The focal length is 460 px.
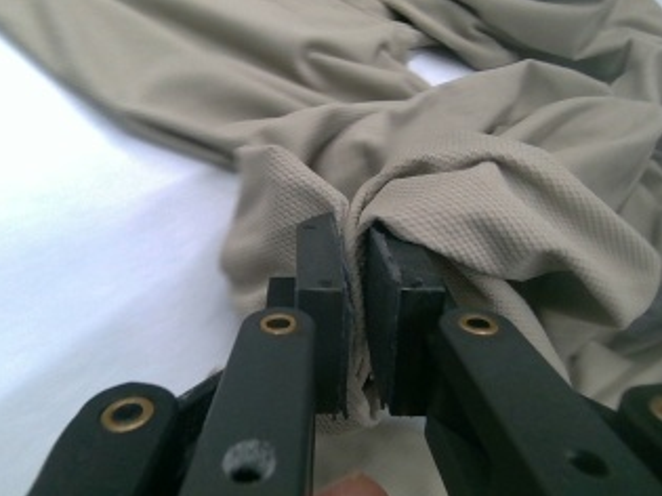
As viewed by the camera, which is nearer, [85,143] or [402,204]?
[402,204]

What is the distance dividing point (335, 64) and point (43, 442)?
174mm

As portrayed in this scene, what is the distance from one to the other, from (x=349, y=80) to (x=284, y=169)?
0.103 meters

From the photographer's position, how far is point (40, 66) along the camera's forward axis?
0.568 feet

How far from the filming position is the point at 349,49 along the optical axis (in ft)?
0.686

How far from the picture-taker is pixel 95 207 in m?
0.144

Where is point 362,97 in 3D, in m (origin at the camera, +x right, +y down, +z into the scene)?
(0.014, -0.067, 0.205)

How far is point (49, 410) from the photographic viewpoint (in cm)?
10.8

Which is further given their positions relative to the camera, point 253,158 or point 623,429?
point 253,158

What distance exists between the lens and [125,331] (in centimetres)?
12.5

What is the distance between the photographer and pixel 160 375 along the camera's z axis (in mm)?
121

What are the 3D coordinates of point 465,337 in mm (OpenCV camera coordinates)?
(20, 14, 71)

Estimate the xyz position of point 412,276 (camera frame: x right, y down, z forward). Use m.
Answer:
(0.014, 0.005, 0.082)

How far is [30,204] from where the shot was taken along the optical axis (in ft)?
0.453

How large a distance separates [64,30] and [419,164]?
0.160 metres

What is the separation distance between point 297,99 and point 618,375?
154 mm

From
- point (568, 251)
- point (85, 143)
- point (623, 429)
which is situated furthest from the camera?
point (85, 143)

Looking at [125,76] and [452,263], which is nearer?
[452,263]

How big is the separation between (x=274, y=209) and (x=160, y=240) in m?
0.049

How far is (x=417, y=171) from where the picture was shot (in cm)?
11.9

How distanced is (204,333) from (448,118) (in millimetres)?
113

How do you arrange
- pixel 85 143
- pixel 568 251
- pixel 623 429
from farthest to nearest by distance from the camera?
pixel 85 143, pixel 568 251, pixel 623 429

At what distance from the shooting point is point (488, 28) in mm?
253
